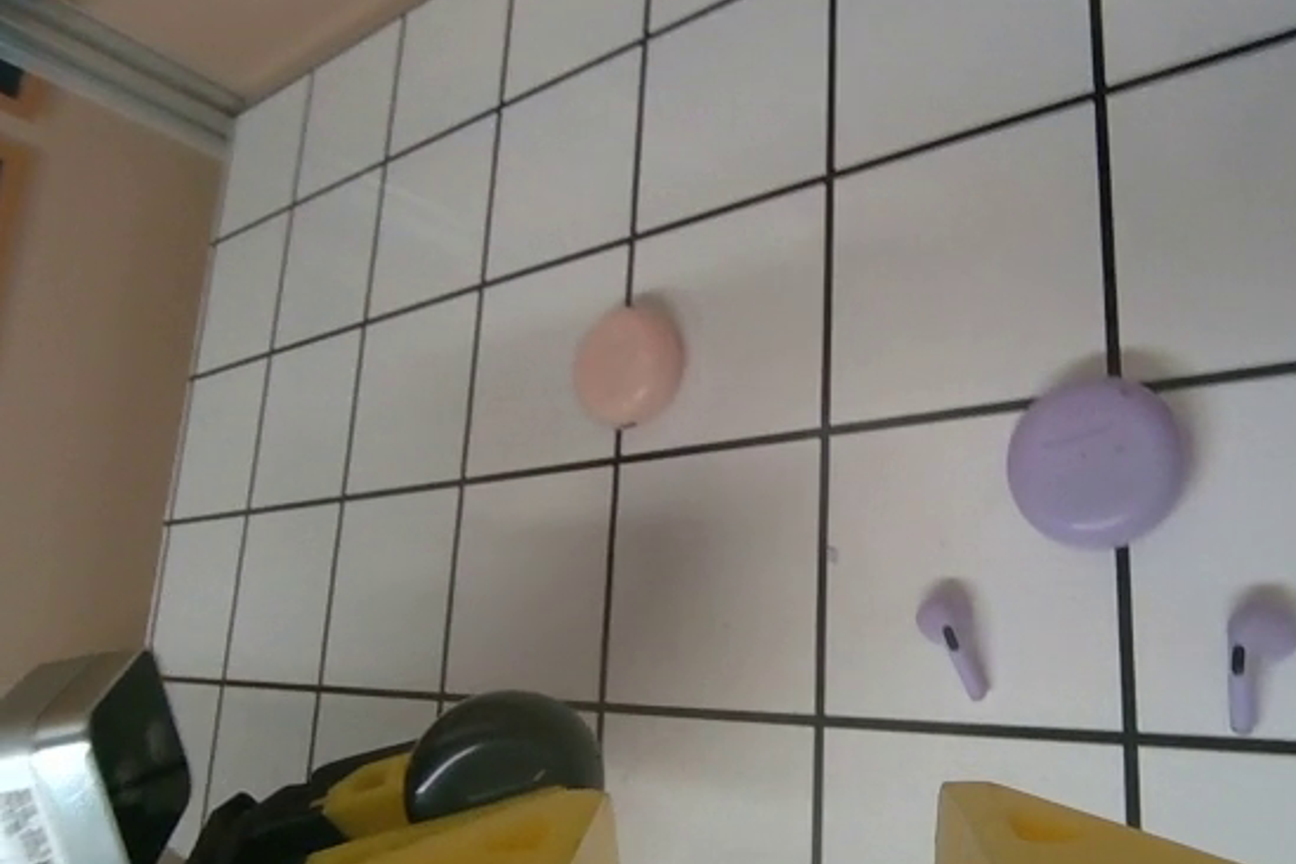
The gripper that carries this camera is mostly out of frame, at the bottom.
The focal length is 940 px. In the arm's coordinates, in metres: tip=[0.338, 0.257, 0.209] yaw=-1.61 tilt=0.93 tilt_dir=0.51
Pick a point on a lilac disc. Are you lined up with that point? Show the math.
Lilac disc: at (1096, 461)
Going straight down, the gripper lands at: (1194, 788)
Offset right in the picture ~ -0.009 m
Offset up in the picture ~ 0.087 m
Picture right, in the arm's axes = (cos(yaw), sin(yaw)) = (cos(-1.61), sin(-1.61)) = (-0.039, -0.999)
Picture up, in the arm's axes = (-sin(yaw), cos(yaw)) = (0.999, -0.039)
Move = offset right * picture right + offset up * picture up = -0.009 * (-0.039, -0.999) + 0.087 * (0.999, -0.039) = (0.087, 0.006) m
New position = tip + move = (0.338, 0.257) + (0.087, 0.006) = (0.425, 0.263) m
Length of the move = sqrt(0.087**2 + 0.006**2) = 0.087 m
Lined up (within 0.02 m)? 0.087 >= 0.02, so no
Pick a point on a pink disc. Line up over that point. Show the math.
Pink disc: at (629, 364)
Going straight down, the gripper lands at: (1194, 788)
Offset right in the picture ~ -0.183 m
Offset up in the picture ~ 0.163 m
Picture right, in the arm's axes = (cos(yaw), sin(yaw)) = (cos(-1.61), sin(-1.61)) = (-0.039, -0.999)
Picture up, in the arm's axes = (-sin(yaw), cos(yaw)) = (0.999, -0.039)
Move = offset right * picture right + offset up * picture up = -0.183 * (-0.039, -0.999) + 0.163 * (0.999, -0.039) = (0.170, 0.176) m
New position = tip + move = (0.338, 0.257) + (0.170, 0.176) = (0.508, 0.433) m
Length of the move = sqrt(0.170**2 + 0.176**2) = 0.245 m
Lined up before moving (within 0.02 m)? 0.245 >= 0.02, so no
